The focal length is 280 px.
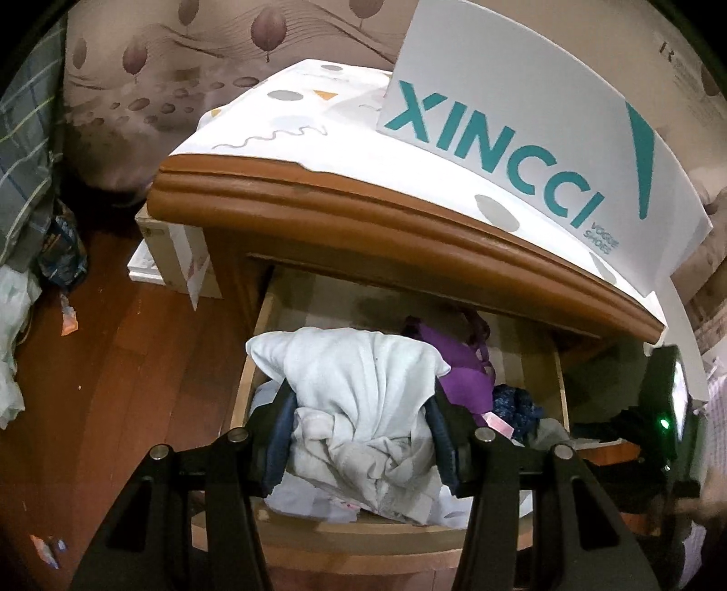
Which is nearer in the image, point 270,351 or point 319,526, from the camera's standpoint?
point 270,351

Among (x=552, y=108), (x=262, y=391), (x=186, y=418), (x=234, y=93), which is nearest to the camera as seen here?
(x=552, y=108)

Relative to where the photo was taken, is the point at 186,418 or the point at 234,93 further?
the point at 186,418

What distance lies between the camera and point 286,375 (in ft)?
0.335

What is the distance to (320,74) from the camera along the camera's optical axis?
240mm

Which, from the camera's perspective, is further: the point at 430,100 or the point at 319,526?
the point at 319,526

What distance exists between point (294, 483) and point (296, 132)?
0.233m

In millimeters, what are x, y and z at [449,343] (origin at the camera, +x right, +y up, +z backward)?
(82, -32, -254)

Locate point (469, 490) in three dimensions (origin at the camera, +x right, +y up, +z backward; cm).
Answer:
(3.0, -5.1, -6.2)

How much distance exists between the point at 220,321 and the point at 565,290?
618 mm

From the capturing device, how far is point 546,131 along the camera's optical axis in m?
0.119

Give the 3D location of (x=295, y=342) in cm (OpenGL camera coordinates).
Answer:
(-2.7, -1.3, -11.1)

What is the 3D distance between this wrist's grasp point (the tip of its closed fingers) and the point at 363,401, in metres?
0.037

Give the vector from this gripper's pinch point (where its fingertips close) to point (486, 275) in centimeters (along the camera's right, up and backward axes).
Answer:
(6.5, 5.3, -0.5)

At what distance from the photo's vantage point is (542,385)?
1.025 feet

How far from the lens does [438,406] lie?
9.1 centimetres

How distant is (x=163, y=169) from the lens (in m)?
0.106

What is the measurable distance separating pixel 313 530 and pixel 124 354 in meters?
0.598

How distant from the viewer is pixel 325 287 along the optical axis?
35.5cm

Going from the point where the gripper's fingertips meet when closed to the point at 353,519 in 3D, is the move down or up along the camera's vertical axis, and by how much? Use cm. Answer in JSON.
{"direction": "down", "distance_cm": 12.5}

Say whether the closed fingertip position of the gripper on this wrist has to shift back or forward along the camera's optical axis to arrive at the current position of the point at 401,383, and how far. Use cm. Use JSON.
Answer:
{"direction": "back", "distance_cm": 3.1}

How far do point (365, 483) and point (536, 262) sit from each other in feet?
0.456

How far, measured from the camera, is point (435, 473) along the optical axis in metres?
0.087

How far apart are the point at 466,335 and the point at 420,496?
0.307 m

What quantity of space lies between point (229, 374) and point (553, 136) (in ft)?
1.990

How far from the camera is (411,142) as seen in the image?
6.40 inches

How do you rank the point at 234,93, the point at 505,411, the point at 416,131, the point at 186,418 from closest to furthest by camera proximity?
the point at 416,131, the point at 505,411, the point at 234,93, the point at 186,418
